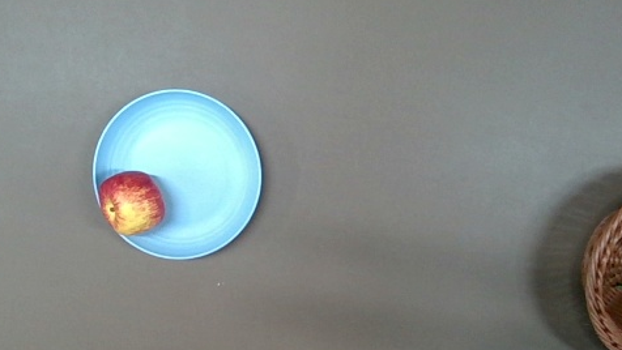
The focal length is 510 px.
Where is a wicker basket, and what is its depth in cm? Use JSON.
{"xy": [613, 263], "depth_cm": 59.6}
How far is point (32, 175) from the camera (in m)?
0.617
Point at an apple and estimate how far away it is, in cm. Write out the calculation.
Pixel: (131, 200)
Opposite edges: (102, 212), (161, 192)
Size in the image = √((161 − 102)² + (212 − 192)²) = 62 px
Real size ≈ 7.1 cm
Depth = focal length × real size ÷ size in the image = 510 × 7.1 ÷ 62 = 58.4 cm
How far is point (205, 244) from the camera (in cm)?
61.3
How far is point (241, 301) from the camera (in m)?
0.637
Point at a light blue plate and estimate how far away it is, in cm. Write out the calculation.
Pixel: (180, 137)
Opposite edges: (129, 103), (227, 243)
Size in the image = √((227 − 129)² + (243 − 103)²) = 171 px
Real size ≈ 19.9 cm
Depth = focal length × real size ÷ size in the image = 510 × 19.9 ÷ 171 = 59.4 cm
